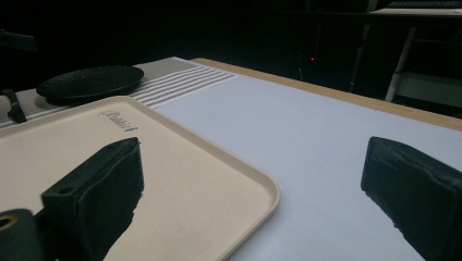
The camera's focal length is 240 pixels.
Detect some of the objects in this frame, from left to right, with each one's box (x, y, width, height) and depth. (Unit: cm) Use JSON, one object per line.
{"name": "beige tray", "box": [0, 97, 279, 164], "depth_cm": 23.3}
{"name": "striped placemat", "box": [0, 66, 236, 62], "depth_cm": 48.5}
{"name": "black plate", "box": [36, 65, 108, 36], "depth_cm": 51.9}

